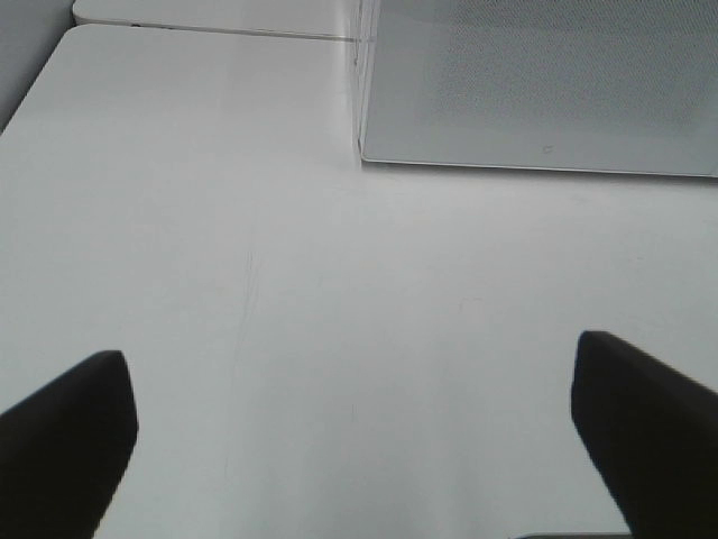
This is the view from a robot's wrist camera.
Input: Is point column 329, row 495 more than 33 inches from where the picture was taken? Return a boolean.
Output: false
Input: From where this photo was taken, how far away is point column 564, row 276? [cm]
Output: Roughly 45.8 centimeters from the viewpoint.
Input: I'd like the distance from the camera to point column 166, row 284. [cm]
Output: Close to 43.2 centimeters.
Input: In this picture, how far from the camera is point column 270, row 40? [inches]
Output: Depth: 26.5 inches.
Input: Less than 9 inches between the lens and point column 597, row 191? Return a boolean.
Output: false
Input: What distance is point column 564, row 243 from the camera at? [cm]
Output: Around 48.3 centimeters.
